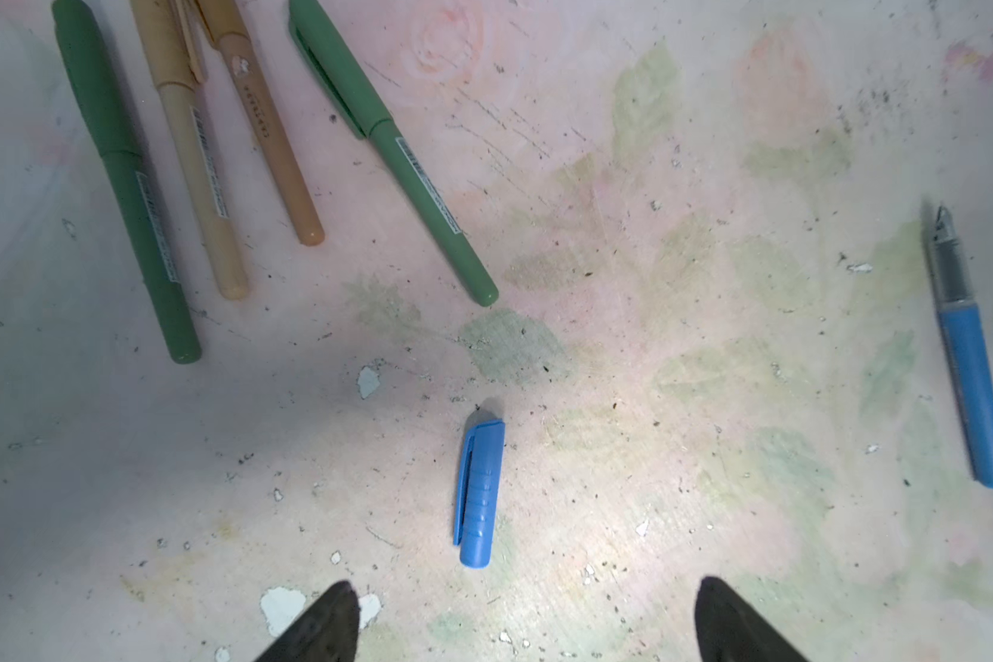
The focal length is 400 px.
Operator: Which side of the frame, left or right, would you cut away to lose the dark green pen at (126, 178) while keeping the lighter green pen at (393, 144)?
A: left B: right
Robot: A
Operator: On a slide of this picture viewed from its printed side, which way from the tan pen at (195, 134) is the lighter green pen at (393, 144), right or left?
A: right B: left
Robot: A
Operator: If the blue cap at (480, 491) is pushed straight away from the orange-brown pen at (264, 116), which way does the blue cap at (480, 491) slide in the image, left or right?
A: left B: right
Robot: B
Operator: With y growing downward, would a filter keeping objects whose y is smaller than the y of the blue cap at (480, 491) keep the lighter green pen at (393, 144)?
A: no B: yes
Robot: B
Operator: On a slide of this picture viewed from its printed side, which way from the tan pen at (195, 134) is the blue cap at (480, 491), left or right?
A: right B: left
Robot: A
Operator: Is the dark green pen at (126, 178) lost if only the left half of the frame is kept?
A: no B: yes
Robot: A
